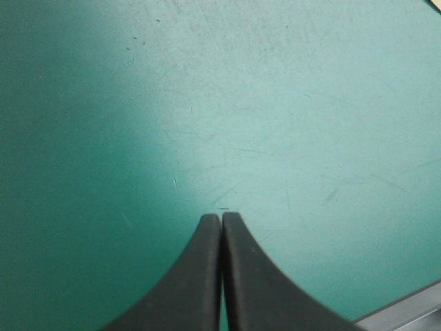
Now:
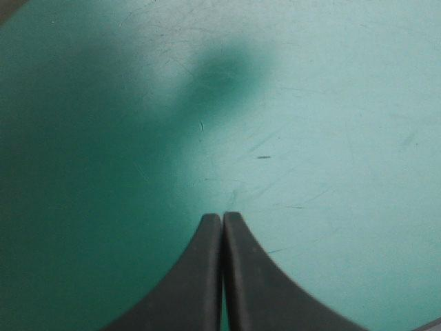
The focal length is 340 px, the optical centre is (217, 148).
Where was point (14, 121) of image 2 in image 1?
[14, 174]
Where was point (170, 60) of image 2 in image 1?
[148, 119]
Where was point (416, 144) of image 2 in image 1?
[336, 200]
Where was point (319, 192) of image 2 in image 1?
[263, 237]
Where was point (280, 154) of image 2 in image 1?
[236, 206]
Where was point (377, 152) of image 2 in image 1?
[307, 205]
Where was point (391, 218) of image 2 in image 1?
[312, 257]
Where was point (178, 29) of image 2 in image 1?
[155, 90]
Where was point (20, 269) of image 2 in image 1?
[33, 300]
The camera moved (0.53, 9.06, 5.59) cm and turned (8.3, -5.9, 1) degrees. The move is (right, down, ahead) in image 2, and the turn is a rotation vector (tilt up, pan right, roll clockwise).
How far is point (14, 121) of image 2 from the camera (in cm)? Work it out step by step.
In image 1: (14, 174)
Lens distortion: small
Without the rotation = (14, 174) rotated by (-8.3, 5.9, -1) degrees = (56, 225)
Disparity in y = 225 - 121 = 104 px
Pixels from centre = 225 - 148 = 77 px
Depth = (focal length * move down - pixels from centre * move ahead) / disparity = (340 * 9.06 - 77 * 5.59) / 104 = (3080.4 - 430.43) / 104 = 2649.97 / 104 = 25.5 cm
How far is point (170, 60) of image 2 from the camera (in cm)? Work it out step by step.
In image 1: (148, 119)
Lens distortion: small
Without the rotation = (148, 119) rotated by (-8.3, 5.9, -1) degrees = (184, 169)
Disparity in y = 169 - 60 = 109 px
Pixels from centre = 169 - 148 = 21 px
Depth = (focal length * move down - pixels from centre * move ahead) / disparity = (340 * 9.06 - 21 * 5.59) / 109 = (3080.4 - 117.39) / 109 = 2963.01 / 109 = 27.2 cm
